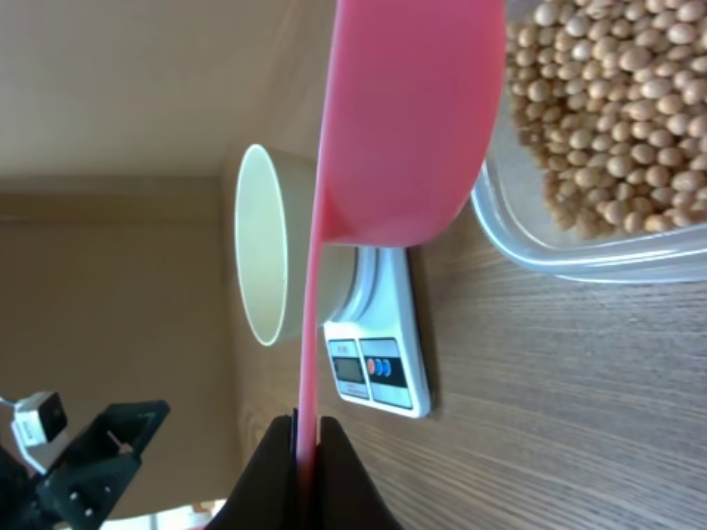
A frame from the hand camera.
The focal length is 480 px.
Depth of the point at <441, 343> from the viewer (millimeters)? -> 345mm
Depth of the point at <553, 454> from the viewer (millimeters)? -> 260mm
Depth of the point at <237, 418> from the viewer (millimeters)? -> 1126mm
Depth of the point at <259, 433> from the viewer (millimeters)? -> 908mm
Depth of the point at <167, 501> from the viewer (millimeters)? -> 1066mm
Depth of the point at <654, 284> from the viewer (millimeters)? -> 207mm
